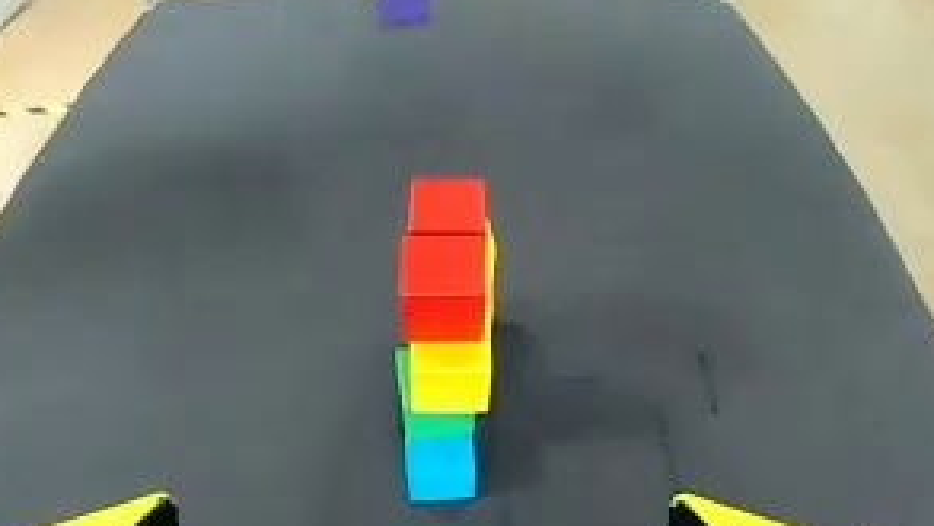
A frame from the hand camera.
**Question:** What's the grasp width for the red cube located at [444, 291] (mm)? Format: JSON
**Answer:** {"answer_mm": 30}

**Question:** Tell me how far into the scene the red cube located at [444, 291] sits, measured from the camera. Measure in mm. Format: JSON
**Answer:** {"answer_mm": 235}

